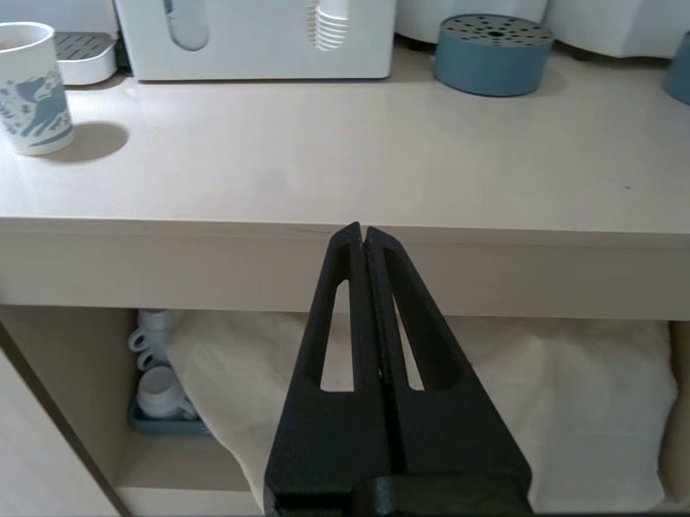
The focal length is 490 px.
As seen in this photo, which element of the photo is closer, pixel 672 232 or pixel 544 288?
pixel 672 232

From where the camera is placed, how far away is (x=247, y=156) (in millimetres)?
412

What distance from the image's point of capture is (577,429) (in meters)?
0.676

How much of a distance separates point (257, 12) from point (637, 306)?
433mm

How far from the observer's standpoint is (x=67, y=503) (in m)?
0.674

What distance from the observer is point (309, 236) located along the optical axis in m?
0.354

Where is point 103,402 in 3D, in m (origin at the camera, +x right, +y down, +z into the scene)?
(-0.322, 0.191, 0.638)

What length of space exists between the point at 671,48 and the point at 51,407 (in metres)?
0.790

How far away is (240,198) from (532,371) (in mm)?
456

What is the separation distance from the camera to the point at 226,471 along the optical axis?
27.51 inches

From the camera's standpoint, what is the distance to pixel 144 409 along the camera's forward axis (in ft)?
2.341

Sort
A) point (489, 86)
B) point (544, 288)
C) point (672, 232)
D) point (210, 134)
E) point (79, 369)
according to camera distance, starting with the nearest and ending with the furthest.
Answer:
point (672, 232) < point (544, 288) < point (210, 134) < point (489, 86) < point (79, 369)

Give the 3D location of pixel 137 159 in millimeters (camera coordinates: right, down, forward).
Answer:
(-174, -83, 404)

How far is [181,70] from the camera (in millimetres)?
510

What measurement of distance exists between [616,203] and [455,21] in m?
0.291

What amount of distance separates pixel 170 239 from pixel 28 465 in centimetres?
45.3

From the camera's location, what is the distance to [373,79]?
54.2 centimetres

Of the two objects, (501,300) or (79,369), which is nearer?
(501,300)

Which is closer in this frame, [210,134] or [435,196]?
[435,196]

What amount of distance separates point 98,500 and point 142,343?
0.733 ft

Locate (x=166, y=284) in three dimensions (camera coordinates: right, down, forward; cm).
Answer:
(-14.4, 2.0, 39.0)

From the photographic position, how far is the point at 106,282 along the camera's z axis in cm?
39.0

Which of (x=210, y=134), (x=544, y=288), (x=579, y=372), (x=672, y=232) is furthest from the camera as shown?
(x=579, y=372)
